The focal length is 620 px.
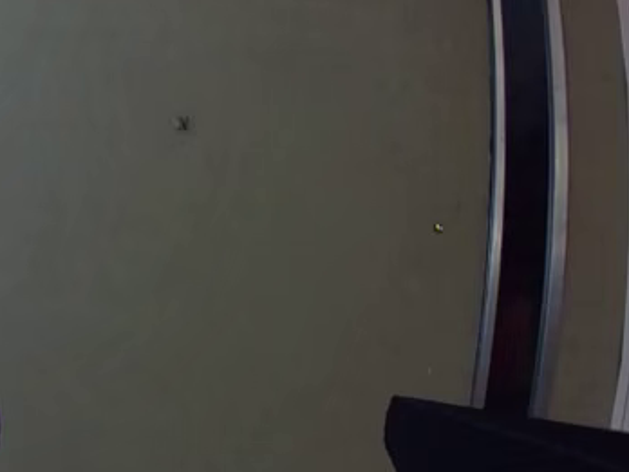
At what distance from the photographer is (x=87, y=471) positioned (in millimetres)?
587

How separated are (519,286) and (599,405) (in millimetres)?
195

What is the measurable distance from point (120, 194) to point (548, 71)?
56.5 centimetres

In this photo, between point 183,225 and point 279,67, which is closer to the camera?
point 183,225

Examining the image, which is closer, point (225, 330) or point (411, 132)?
point (225, 330)

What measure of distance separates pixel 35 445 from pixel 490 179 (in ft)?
1.995

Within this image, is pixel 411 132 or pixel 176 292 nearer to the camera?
pixel 176 292

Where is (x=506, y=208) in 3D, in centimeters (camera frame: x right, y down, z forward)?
(23.9, -3.4, 74.2)

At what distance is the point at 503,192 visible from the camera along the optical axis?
74.3 cm

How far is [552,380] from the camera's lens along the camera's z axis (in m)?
0.707

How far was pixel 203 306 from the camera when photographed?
642mm

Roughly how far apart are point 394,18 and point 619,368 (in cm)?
52.9

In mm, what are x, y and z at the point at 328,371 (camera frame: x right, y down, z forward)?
(17, 146, 665)

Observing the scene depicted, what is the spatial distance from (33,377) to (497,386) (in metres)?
0.527

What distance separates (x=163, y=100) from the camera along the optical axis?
0.663m

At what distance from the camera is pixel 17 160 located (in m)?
0.614

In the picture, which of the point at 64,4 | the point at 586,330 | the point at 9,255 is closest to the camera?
the point at 9,255

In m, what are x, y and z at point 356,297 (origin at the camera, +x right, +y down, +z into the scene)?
(0.047, 0.067, 0.684)

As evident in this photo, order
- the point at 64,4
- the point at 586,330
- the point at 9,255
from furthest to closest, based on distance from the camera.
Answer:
the point at 586,330
the point at 64,4
the point at 9,255

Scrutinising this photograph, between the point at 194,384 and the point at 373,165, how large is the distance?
315mm

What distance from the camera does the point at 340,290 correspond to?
680 millimetres

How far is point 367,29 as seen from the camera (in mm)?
738

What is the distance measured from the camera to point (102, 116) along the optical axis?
64.4cm
